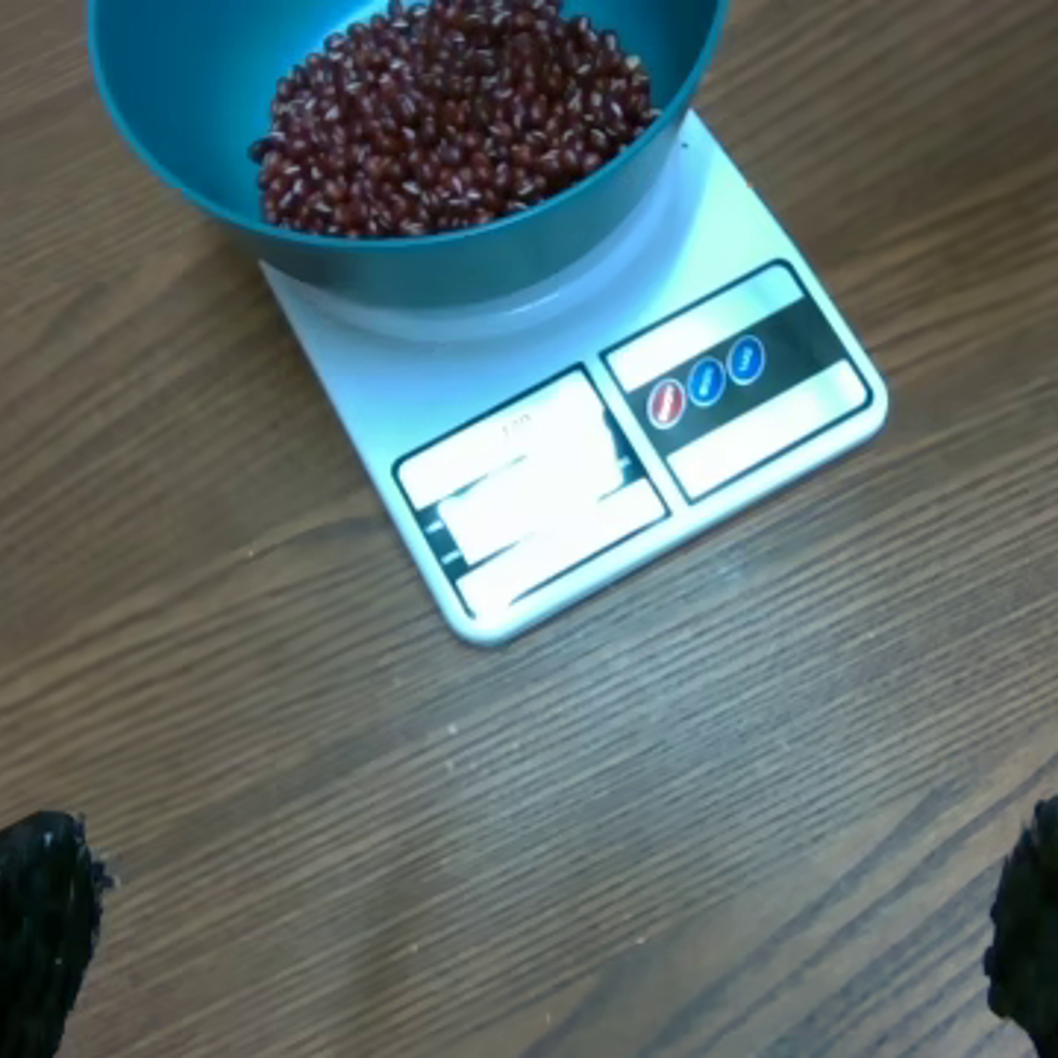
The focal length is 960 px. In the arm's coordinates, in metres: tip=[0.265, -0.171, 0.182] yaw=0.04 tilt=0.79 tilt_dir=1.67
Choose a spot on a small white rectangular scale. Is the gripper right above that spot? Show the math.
Small white rectangular scale: at (580, 412)
Going straight down, the gripper lands at: (597, 862)
Gap right in the picture ≈ -0.004 m
Gap up in the picture ≈ 0.131 m
Picture right, in the arm's axes = (cos(yaw), sin(yaw)) = (cos(0.04), sin(0.04)) = (0.999, 0.040)
Picture up, in the arm's axes = (-sin(yaw), cos(yaw)) = (-0.040, 0.999)
Move = gap right × picture right + gap up × picture up = -0.004 × (0.999, 0.040) + 0.131 × (-0.040, 0.999) = (-0.009, 0.131) m
Goal = tip + move = (0.265, -0.171) + (-0.009, 0.131) = (0.256, -0.040) m
Length of the move = √((-0.009)² + 0.131²) = 0.131 m
Lined up (within 0.02 m)? 0.131 ≥ 0.02, so no
